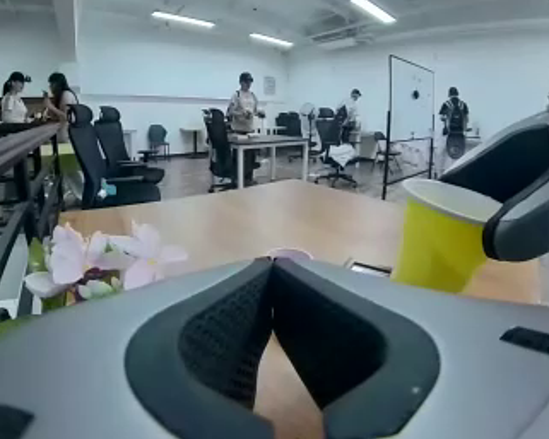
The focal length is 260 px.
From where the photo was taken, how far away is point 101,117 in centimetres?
213.9

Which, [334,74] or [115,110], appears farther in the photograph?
[334,74]

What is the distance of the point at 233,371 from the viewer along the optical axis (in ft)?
0.31

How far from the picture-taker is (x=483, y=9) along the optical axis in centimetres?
299.2

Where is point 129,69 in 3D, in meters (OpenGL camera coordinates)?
(-3.105, 2.969, -4.298)

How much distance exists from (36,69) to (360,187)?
6.23 metres

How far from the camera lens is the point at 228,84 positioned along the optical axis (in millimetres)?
5587

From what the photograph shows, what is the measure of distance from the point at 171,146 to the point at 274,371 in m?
5.87

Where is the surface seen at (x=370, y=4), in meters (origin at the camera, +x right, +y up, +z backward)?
(1.570, 3.218, -2.933)

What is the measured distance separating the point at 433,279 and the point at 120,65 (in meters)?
6.05

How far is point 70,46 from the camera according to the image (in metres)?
2.71

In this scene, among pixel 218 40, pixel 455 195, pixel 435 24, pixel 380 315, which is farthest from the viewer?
pixel 218 40

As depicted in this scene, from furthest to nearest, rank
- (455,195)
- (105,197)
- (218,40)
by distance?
(218,40)
(105,197)
(455,195)

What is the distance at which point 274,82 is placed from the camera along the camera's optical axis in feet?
19.38

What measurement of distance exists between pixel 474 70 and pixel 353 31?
9.151 ft

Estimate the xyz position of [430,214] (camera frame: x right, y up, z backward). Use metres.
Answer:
(0.083, -0.001, -0.130)

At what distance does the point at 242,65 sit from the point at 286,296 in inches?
265.02

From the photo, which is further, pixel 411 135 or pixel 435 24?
pixel 435 24

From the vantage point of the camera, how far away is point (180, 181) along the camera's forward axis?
409.5 cm

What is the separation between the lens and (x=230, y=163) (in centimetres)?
297.9

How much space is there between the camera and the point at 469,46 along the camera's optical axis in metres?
3.58

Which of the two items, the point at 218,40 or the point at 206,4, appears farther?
the point at 218,40

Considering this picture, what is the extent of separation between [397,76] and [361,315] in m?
2.93
